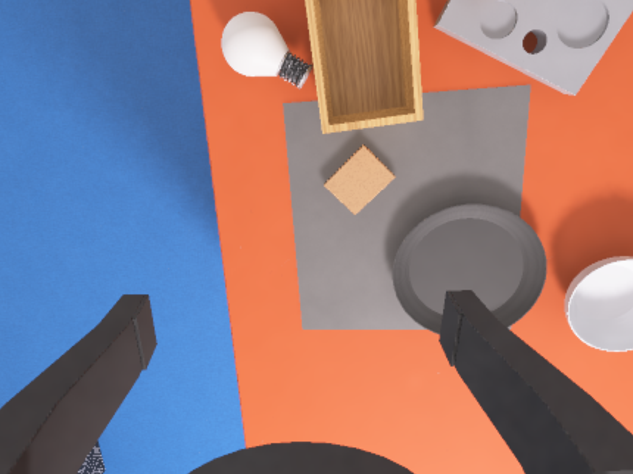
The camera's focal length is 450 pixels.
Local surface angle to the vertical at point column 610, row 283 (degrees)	90
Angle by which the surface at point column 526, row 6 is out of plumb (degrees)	90
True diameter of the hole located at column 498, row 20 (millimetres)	31
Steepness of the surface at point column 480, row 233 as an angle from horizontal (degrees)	0
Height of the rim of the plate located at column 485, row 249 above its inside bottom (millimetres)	12
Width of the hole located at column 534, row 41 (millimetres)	20
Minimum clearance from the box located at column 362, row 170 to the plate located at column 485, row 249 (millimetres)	51
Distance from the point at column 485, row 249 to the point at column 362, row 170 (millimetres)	157
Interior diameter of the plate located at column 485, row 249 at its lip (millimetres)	154
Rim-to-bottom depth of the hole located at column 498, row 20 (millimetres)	5
